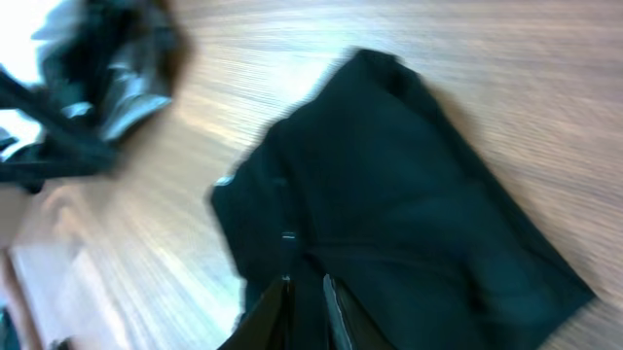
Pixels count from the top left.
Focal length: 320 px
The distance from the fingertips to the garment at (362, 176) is 12.1 centimetres.
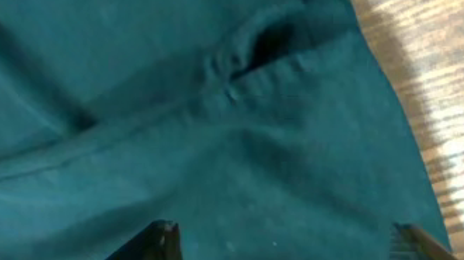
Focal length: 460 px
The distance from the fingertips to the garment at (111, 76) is 13.2 centimetres.
